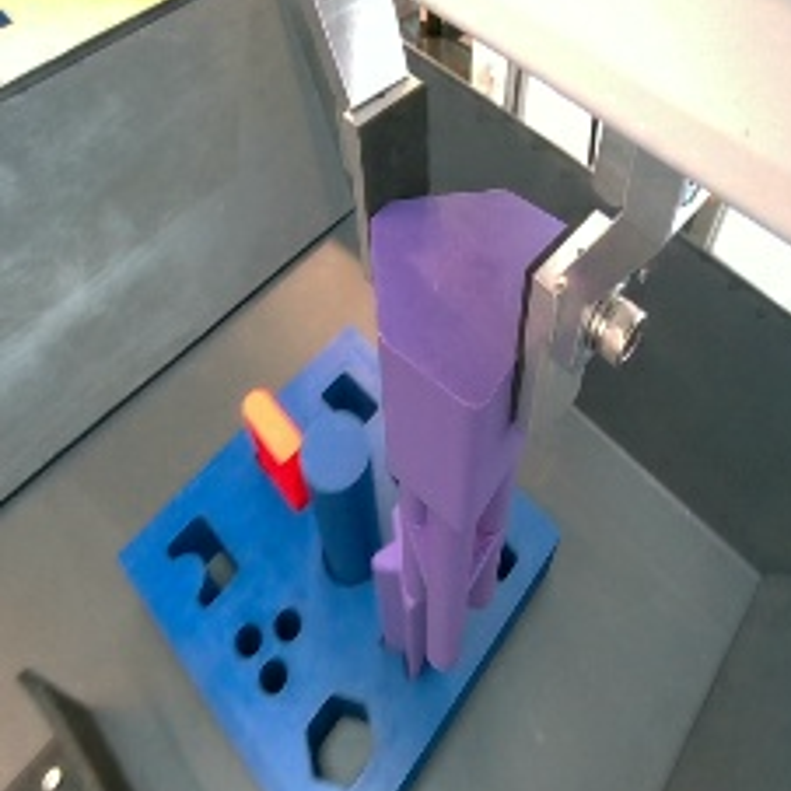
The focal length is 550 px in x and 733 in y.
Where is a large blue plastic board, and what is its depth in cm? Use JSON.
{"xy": [285, 656], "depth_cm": 36.0}
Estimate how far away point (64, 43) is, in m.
1.966
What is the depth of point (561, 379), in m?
0.118
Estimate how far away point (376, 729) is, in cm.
34.2
